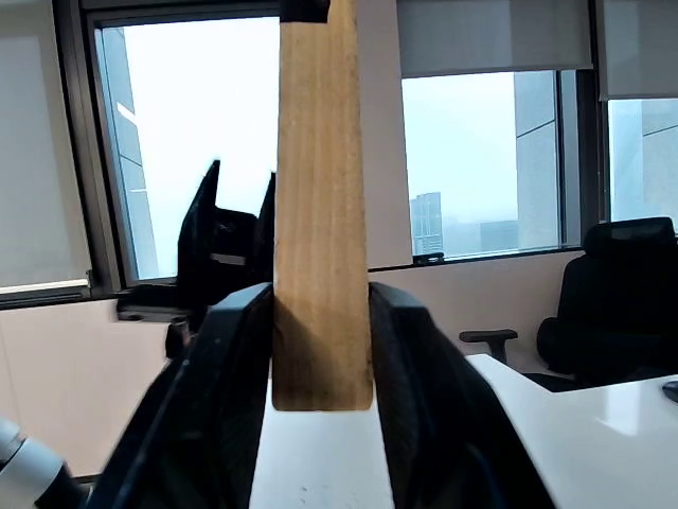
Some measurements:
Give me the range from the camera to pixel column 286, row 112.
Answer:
4.2 inches
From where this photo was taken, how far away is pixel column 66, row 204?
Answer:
54.6 inches
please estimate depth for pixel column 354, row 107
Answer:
4.2 inches
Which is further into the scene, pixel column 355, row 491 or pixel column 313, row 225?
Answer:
Pixel column 355, row 491
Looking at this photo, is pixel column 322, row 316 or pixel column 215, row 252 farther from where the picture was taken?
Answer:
Pixel column 215, row 252
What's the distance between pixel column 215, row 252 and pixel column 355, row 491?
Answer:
18.0 inches
